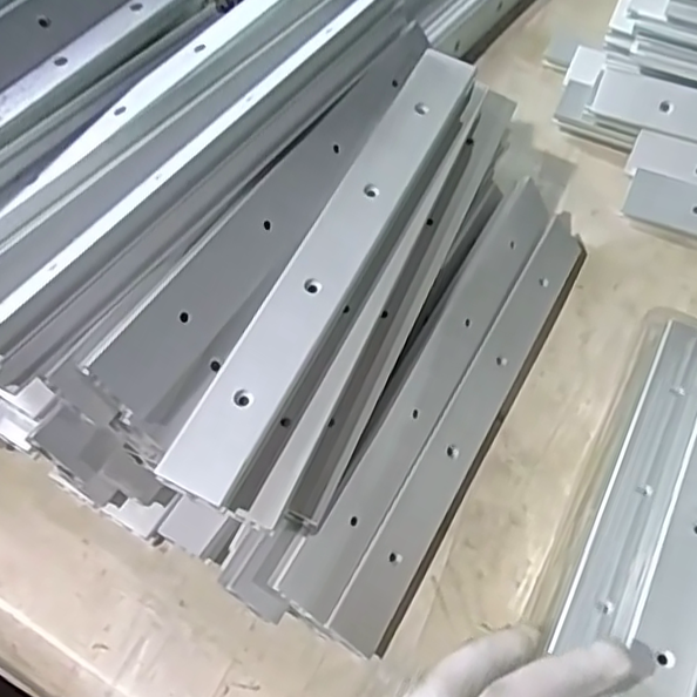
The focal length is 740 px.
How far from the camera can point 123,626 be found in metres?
0.335

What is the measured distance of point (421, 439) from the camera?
35.2 centimetres

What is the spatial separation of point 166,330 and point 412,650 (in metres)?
0.178

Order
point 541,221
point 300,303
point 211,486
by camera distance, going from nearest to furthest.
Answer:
point 211,486 < point 300,303 < point 541,221

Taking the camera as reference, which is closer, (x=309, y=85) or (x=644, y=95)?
(x=309, y=85)

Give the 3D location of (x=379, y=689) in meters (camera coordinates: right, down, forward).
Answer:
(0.014, 0.149, 0.323)

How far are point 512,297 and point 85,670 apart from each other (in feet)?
0.902

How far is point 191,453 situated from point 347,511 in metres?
0.076

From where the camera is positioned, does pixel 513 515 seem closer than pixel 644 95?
Yes

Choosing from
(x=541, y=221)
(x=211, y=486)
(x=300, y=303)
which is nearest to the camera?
(x=211, y=486)

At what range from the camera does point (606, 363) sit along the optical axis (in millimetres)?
407

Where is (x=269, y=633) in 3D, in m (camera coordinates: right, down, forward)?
(-0.036, 0.128, 0.332)

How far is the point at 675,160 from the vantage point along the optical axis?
0.447 meters

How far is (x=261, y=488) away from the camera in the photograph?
0.294 meters

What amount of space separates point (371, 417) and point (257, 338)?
6.4 centimetres

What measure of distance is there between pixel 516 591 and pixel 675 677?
7.5 cm

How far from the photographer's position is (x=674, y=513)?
0.329 metres

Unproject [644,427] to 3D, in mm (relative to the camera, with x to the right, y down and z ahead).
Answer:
(145, 39, 362)

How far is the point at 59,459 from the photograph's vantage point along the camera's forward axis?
0.959ft

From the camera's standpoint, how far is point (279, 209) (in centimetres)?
33.0

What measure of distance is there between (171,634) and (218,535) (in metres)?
0.047

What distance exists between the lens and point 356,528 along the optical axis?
323mm

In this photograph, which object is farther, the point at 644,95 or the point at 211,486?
the point at 644,95
